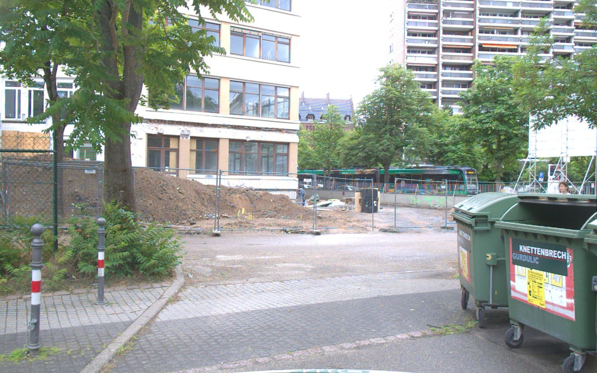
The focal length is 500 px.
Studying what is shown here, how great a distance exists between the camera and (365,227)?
2030cm

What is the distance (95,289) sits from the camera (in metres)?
6.93

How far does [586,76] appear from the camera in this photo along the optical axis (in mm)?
11456

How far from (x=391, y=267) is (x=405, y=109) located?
132 ft

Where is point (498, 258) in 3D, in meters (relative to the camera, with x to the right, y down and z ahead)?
(2.18, 0.79, 5.59)

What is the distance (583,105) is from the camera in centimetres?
1236

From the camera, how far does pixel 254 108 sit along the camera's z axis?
151 ft

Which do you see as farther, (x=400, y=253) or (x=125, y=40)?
(x=400, y=253)

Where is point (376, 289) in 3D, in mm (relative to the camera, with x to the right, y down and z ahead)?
(1117, 1550, 7662)

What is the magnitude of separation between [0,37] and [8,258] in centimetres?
295

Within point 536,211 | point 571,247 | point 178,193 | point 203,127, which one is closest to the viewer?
point 571,247

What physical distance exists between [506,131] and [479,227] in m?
34.6

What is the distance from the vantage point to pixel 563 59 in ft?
43.6

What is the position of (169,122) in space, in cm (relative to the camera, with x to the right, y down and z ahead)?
(-916, -396, 3442)

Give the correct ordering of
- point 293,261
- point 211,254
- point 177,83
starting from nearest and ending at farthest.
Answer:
point 177,83, point 293,261, point 211,254

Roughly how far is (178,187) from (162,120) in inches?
502

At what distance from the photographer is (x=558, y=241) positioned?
4.38m

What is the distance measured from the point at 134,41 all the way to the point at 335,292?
4.52 metres

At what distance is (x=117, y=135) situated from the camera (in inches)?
277

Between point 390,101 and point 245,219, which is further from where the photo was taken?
point 390,101

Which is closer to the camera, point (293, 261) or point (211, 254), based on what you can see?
point (293, 261)

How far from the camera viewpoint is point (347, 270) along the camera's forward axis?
9667mm

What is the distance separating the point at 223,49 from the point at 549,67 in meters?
8.06
